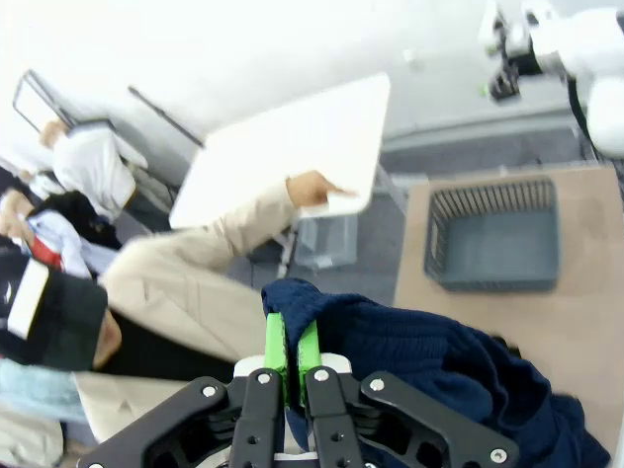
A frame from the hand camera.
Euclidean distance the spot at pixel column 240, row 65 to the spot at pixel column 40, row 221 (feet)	5
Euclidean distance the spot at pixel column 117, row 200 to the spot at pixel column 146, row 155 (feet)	3
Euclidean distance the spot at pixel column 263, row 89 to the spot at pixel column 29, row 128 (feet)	10
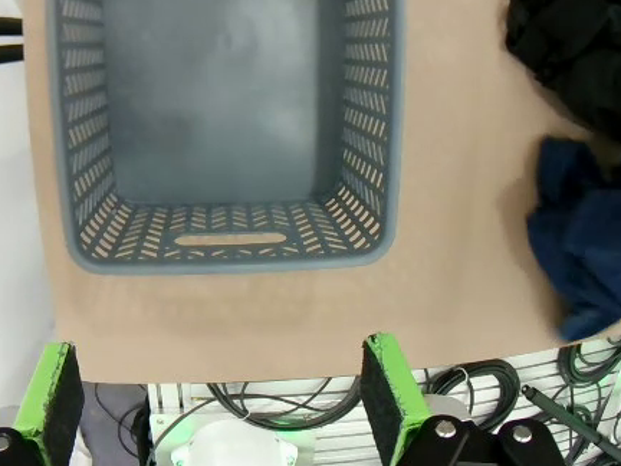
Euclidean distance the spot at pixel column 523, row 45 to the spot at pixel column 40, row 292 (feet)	3
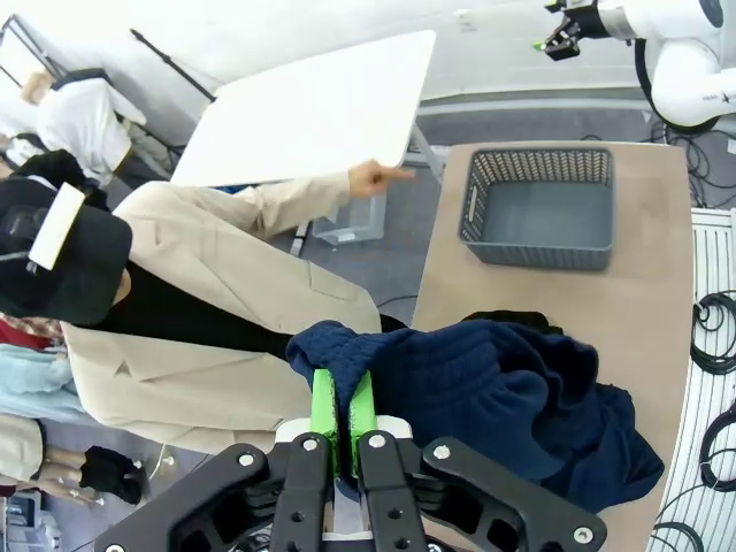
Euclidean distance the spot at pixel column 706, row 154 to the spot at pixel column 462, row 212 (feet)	5
